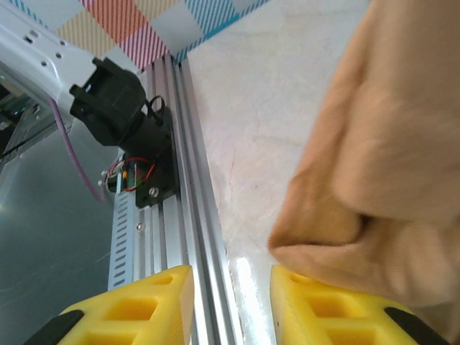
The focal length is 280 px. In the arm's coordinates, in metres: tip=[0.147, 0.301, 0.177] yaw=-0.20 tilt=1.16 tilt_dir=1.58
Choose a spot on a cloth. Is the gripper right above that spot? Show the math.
Cloth: at (366, 223)
Where the gripper would land: (327, 339)
Gap right in the picture ≈ 0.045 m
Gap up in the picture ≈ 0.006 m
Picture right, in the arm's axes = (cos(yaw), sin(yaw)) = (cos(-0.20), sin(-0.20)) = (0.980, -0.199)
Picture up, in the arm's axes = (-sin(yaw), cos(yaw)) = (0.199, 0.980)
Move = gap right × picture right + gap up × picture up = 0.045 × (0.980, -0.199) + 0.006 × (0.199, 0.980) = (0.045, -0.003) m
Target = tip + move = (0.147, 0.301) + (0.045, -0.003) = (0.192, 0.298) m
Distance to move = √(0.045² + (-0.003)²) = 0.045 m
Lined up (within 0.02 m)? 0.045 ≥ 0.02, so no
